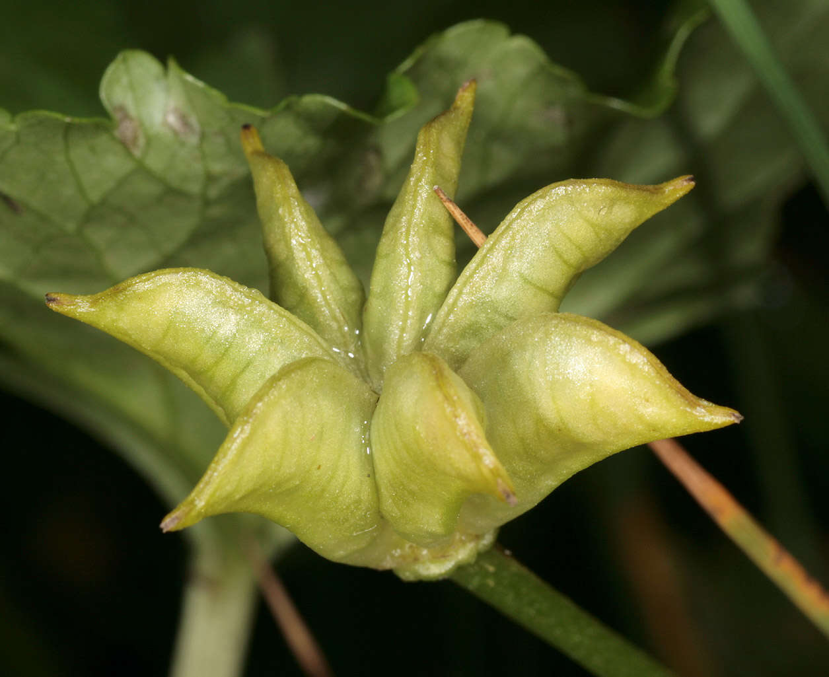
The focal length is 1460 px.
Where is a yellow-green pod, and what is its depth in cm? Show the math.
Position in the image: (415, 243)
Edges: (378, 387), (462, 86)
Size in the image = √((462 - 378)² + (387 - 86)²) = 313 px
Physical size ≈ 1.1 cm
Depth = focal length × physical size / size in the image = 1460 × 1.1 / 313 = 5.1 cm
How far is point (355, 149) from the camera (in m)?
0.064
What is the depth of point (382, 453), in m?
0.050
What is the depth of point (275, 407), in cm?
4.8
